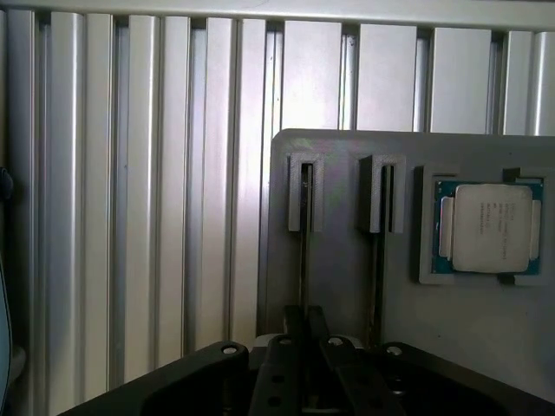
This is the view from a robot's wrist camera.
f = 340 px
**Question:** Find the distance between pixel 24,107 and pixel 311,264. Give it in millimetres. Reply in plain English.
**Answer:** Pixel 311,264 lies at a distance from pixel 24,107 of about 170 millimetres.

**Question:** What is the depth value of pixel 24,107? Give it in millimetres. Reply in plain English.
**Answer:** Seen from the camera, pixel 24,107 lies at a depth of 177 millimetres.

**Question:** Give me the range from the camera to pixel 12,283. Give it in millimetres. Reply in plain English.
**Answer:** The range from the camera to pixel 12,283 is 179 millimetres.

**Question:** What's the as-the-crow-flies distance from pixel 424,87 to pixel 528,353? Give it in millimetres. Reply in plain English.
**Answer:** The 3D distance between pixel 424,87 and pixel 528,353 comes to 151 millimetres.

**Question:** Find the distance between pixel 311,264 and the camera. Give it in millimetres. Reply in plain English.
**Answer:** Pixel 311,264 sits 174 millimetres from the camera.

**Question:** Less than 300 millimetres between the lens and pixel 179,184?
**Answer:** yes

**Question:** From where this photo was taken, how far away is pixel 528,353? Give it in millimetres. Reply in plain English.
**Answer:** The z-distance from the camera to pixel 528,353 is 177 millimetres.

